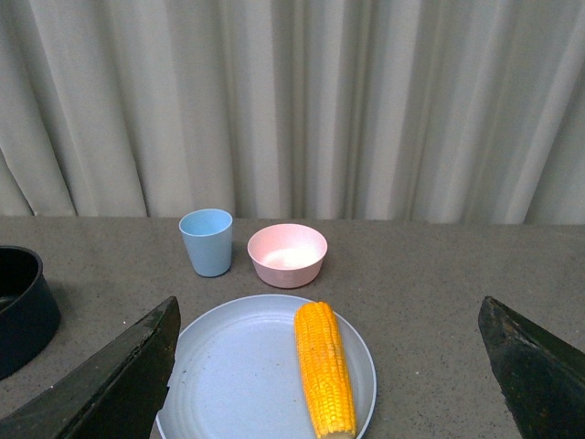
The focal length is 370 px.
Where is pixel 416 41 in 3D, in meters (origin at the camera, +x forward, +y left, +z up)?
(0.549, -0.187, 0.277)

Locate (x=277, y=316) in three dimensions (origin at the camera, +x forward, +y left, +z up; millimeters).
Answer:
(462, 20, -118)

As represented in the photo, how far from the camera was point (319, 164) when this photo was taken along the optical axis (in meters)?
0.671

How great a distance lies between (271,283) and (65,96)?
0.445 m

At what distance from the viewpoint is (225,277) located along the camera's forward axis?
549 mm

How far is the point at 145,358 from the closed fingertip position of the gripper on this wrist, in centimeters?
4.6

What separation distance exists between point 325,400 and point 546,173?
1.970ft

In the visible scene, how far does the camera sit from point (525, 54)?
56.6cm

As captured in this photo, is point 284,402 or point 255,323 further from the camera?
point 255,323

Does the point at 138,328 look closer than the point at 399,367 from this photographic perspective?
Yes

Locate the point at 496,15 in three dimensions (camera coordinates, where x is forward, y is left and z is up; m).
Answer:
(0.521, -0.295, 0.302)

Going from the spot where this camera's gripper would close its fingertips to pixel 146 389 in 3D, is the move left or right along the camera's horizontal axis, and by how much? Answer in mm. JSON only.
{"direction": "left", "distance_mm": 41}

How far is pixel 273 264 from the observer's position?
57.0 centimetres

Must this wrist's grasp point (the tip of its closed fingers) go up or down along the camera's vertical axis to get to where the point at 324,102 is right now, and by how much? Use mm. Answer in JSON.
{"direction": "up", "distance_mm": 226}

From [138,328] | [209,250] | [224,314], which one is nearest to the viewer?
[138,328]

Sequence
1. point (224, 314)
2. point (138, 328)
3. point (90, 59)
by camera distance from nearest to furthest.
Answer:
point (138, 328) < point (224, 314) < point (90, 59)

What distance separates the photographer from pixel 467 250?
0.606 meters

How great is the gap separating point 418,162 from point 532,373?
645 mm

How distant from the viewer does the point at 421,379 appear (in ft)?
1.292

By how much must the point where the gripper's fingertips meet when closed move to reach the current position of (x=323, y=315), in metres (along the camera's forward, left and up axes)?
(0.306, -0.026, -0.080)

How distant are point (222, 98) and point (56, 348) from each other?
1.438 ft

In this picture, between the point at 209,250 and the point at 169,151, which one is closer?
the point at 209,250

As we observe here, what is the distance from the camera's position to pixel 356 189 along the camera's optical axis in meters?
0.712

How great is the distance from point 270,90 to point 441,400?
49.3cm

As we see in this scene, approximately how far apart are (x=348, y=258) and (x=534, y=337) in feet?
1.672

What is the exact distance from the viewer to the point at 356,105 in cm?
62.9

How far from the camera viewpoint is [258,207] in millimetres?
712
